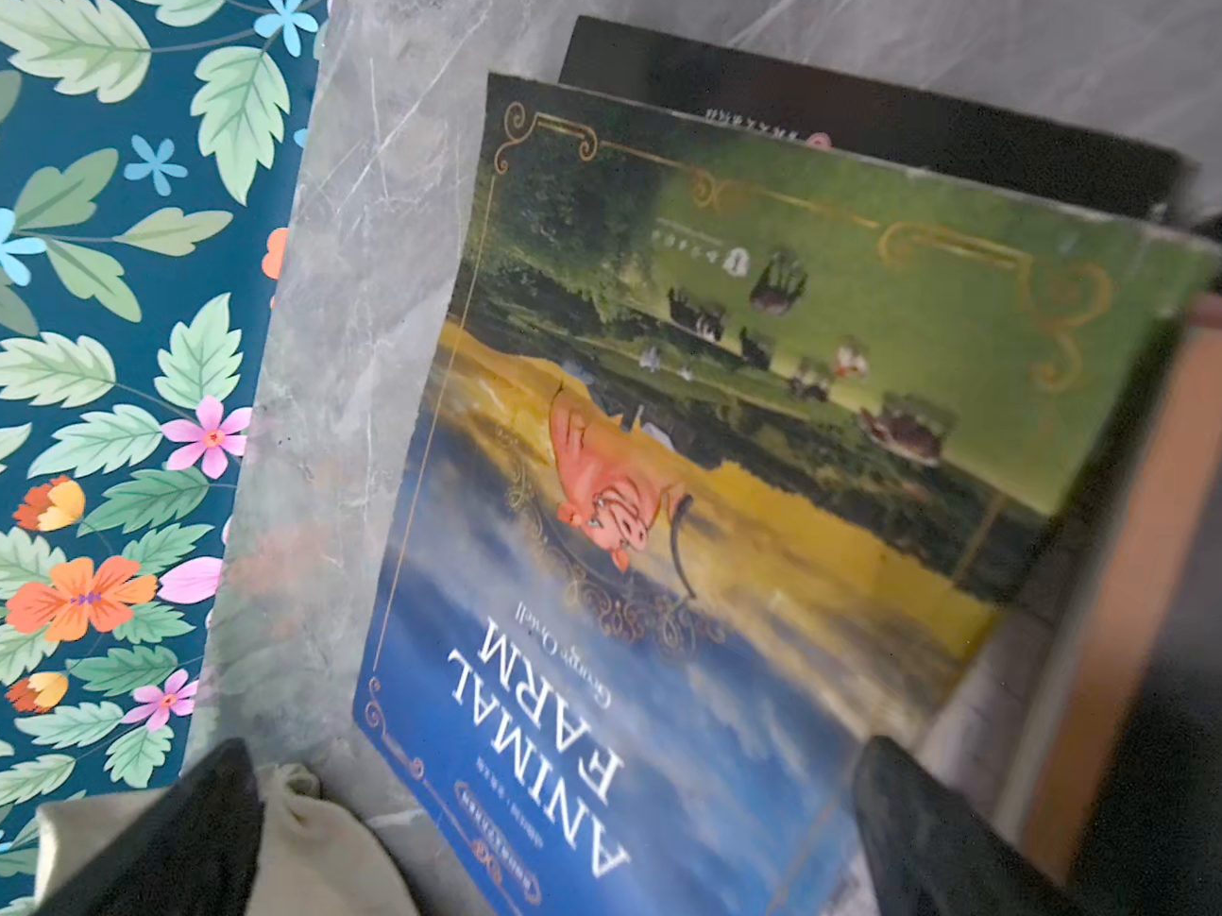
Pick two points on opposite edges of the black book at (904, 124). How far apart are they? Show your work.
True size ≈ 14.6 cm
Endpoints: (568, 46), (1180, 189)
Apparent size = √((1180 − 568)² + (189 − 46)²) = 628 px
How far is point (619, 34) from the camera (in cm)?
18.0
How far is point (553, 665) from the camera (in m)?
0.166
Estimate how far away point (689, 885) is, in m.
0.139
